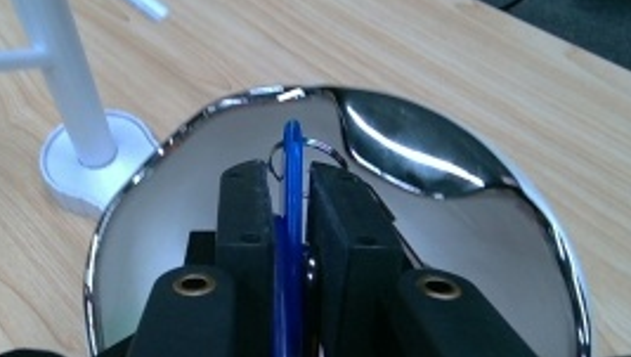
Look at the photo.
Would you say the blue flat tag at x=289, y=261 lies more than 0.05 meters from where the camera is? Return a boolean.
True
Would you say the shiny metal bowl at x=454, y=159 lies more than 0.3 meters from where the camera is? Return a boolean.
False
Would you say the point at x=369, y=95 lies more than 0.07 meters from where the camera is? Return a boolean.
True
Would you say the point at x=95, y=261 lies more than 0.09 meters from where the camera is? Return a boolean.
True
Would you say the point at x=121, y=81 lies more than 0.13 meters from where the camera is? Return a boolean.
True
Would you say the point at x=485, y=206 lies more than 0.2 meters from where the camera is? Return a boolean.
False
